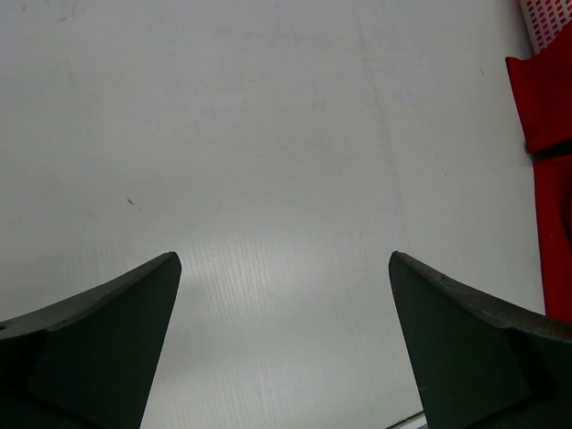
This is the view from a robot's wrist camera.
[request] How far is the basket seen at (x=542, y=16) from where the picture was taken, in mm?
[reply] 577 mm
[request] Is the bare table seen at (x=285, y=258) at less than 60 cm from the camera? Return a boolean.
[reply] true
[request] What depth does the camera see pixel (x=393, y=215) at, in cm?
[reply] 42.6 cm
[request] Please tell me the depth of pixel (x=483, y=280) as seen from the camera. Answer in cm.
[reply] 46.4 cm
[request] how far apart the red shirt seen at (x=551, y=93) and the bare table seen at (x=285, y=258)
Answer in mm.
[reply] 508 mm
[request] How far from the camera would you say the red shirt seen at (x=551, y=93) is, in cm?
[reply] 55.2 cm
